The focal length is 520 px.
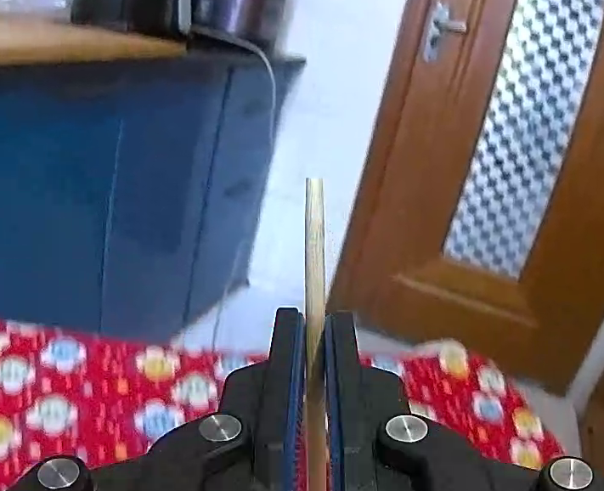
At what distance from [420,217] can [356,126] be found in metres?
0.335

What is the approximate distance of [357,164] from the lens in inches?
61.42

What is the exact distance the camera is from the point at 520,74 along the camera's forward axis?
4.320 ft

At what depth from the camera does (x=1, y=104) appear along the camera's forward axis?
599 millimetres

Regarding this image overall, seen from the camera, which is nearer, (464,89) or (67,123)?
(67,123)

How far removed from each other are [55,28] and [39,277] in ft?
1.424

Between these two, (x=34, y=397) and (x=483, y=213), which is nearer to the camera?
(x=34, y=397)

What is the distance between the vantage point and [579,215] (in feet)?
4.492

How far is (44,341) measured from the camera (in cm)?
43.7

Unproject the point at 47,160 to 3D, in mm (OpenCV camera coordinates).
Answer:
(-392, -121, 734)

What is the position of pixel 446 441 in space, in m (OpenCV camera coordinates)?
(0.023, 0.032, 0.080)

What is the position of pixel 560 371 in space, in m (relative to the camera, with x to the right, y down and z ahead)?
(0.828, 0.428, 1.527)

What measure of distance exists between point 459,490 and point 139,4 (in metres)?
1.168

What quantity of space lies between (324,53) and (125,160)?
797mm

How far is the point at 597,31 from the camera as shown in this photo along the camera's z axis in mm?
1198

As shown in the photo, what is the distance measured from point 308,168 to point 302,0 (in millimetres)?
519

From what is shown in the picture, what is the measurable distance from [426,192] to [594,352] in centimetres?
75.5

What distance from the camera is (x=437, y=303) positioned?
1595 millimetres

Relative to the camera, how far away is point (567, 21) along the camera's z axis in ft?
4.006

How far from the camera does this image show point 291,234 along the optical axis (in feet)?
5.598

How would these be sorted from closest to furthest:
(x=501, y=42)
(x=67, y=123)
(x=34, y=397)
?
(x=34, y=397), (x=67, y=123), (x=501, y=42)

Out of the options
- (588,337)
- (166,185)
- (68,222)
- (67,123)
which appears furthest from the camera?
(588,337)

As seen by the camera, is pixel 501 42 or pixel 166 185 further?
pixel 501 42
